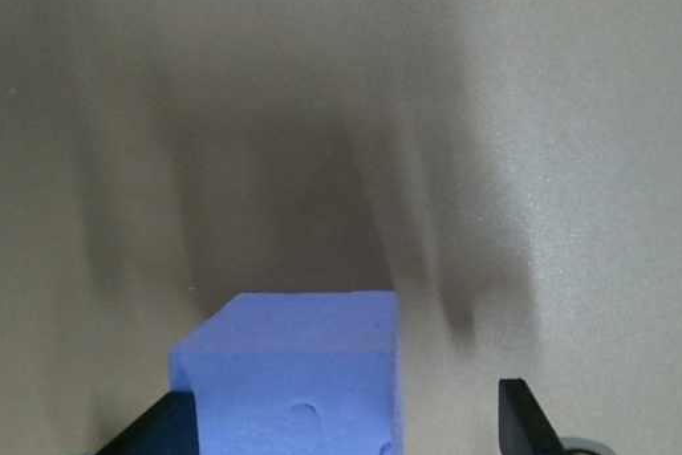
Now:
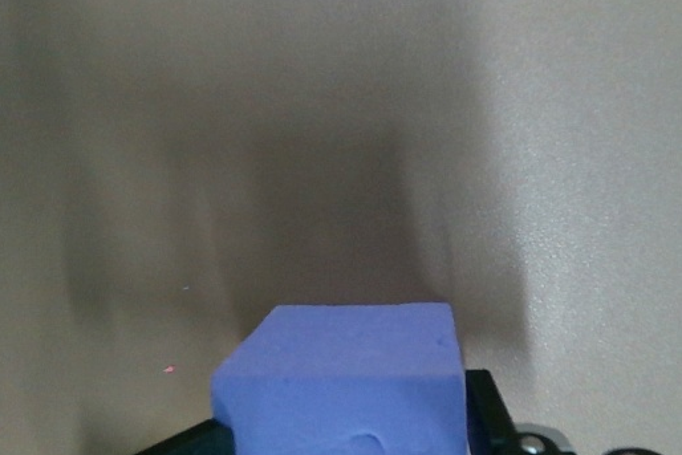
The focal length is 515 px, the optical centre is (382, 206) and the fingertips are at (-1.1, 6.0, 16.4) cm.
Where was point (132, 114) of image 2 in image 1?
[140, 104]
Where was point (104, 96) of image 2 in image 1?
[114, 88]
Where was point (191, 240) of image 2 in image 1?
[195, 225]
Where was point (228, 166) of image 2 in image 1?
[229, 153]
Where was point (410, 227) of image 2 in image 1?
[402, 218]
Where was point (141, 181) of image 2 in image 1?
[149, 167]
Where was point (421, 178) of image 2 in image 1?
[413, 169]
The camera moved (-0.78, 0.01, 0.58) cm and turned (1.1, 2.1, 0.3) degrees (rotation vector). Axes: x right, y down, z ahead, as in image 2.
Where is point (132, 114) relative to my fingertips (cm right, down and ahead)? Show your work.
Match in image 1: (140, 104)
Lens distortion: small
Without the rotation = (140, 104) rotated by (-1.1, -2.1, -0.3) degrees = (117, 114)
Shift in x = 117 - 132 = -15 px
Pixels from centre = 117 - 382 = -265 px
Depth = (focal length × move right - pixels from centre × move ahead) / shift = (515 × (-0.78) - (-265) × 0.58) / (-15) = (-401.7 - (-153.7)) / (-15) = -248 / (-15) = 16.5 cm
Right of the camera = (x - centre x) × depth / focal length = (132 - 382) × 16.5 / 515 = -8.0 cm
Down from the camera = (y - centre y) × depth / focal length = (114 - 206) × 16.5 / 515 = -2.9 cm
From the fingertips = (right, down, depth) - fingertips = (-8.0, -2.9, 16.5) - (-1.1, 6.0, 16.4) = (-6.9, -8.9, 0.1) cm
Between the fingers? no
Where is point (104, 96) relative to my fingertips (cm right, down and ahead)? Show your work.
Match in image 1: (114, 88)
Lens distortion: small, but the parallax is too slight for a reliable depth
Depth by eye ≈ 17.3 cm
Right of the camera ≈ -9.5 cm
Down from the camera ≈ -3.7 cm
From the fingertips = (right, down, depth) - fingertips = (-9.5, -3.7, 17.3) - (-1.1, 6.0, 16.4) = (-8.4, -9.7, 0.9) cm
Between the fingers? no
